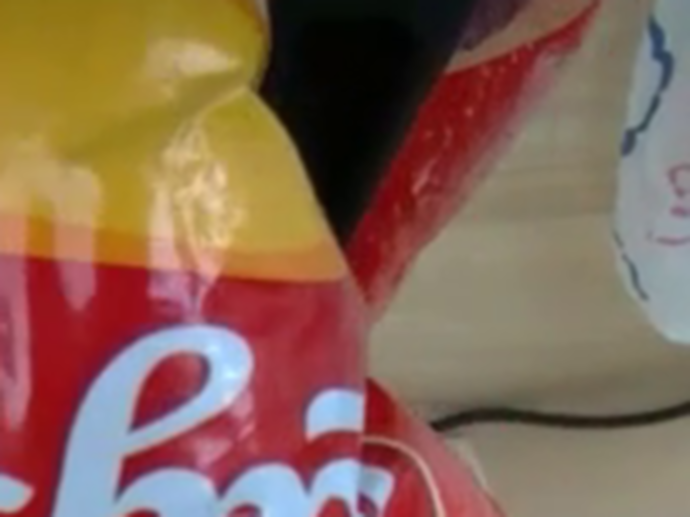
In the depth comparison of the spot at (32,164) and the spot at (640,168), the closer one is the spot at (32,164).
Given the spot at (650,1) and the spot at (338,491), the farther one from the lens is the spot at (650,1).
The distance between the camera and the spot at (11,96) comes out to 63 millimeters.
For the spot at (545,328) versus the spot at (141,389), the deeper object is the spot at (545,328).
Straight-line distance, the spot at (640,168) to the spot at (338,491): 261 millimeters.
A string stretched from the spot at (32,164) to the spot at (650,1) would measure 272 millimeters.
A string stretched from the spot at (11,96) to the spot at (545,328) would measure 361 millimeters.
